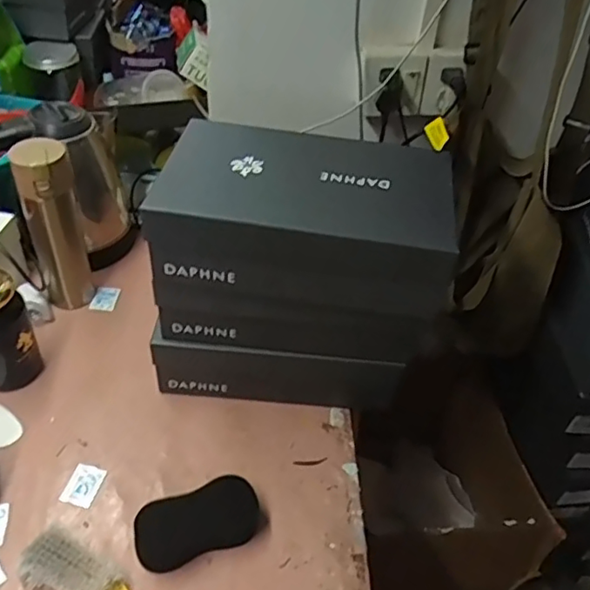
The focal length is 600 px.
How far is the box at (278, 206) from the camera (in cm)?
62.9
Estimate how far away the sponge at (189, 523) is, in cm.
62.6
